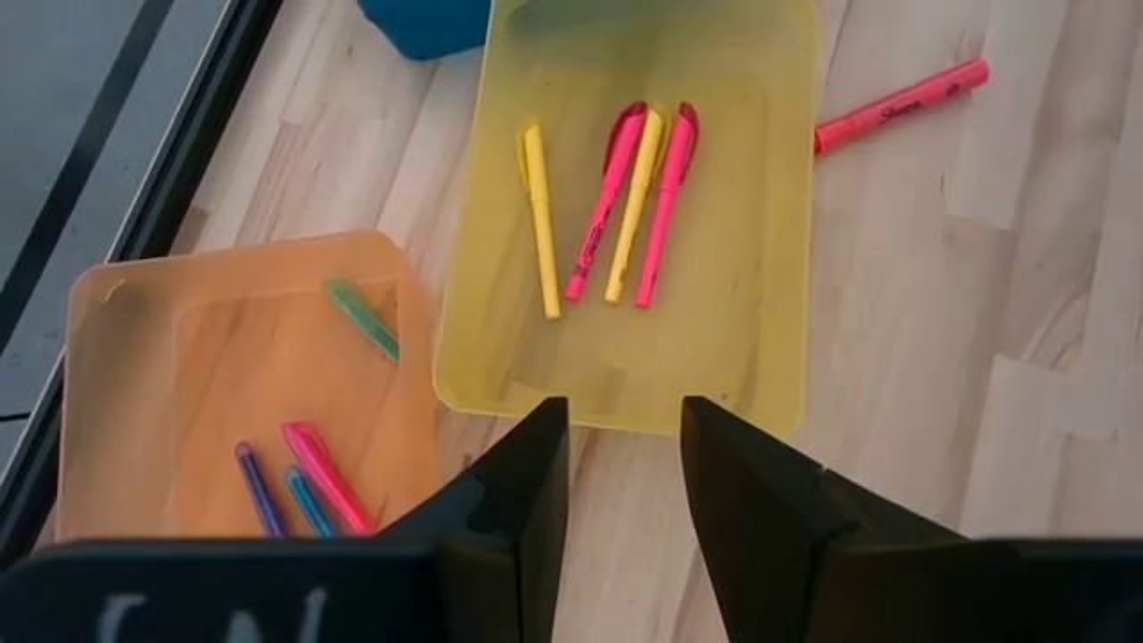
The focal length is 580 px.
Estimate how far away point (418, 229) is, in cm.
38.3
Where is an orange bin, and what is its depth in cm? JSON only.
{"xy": [125, 393], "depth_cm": 34.3}
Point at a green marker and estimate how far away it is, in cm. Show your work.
Pixel: (361, 317)
Edges: (334, 283), (398, 357)
Size in the image = √((398 − 334)² + (357 − 283)²) = 98 px
Actual size ≈ 6.4 cm
Distance = focal length × actual size ÷ size in the image = 580 × 6.4 ÷ 98 = 37.9 cm
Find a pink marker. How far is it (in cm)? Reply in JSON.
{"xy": [324, 472], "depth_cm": 34.5}
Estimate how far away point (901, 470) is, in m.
0.337
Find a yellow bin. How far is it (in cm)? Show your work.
Pixel: (750, 268)
Edges: (462, 206), (810, 220)
Size in the image = √((810 − 462)² + (220 − 206)²) = 348 px
Actual size ≈ 22.2 cm
Distance = focal length × actual size ÷ size in the image = 580 × 22.2 ÷ 348 = 37.0 cm
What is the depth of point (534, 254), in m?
0.373
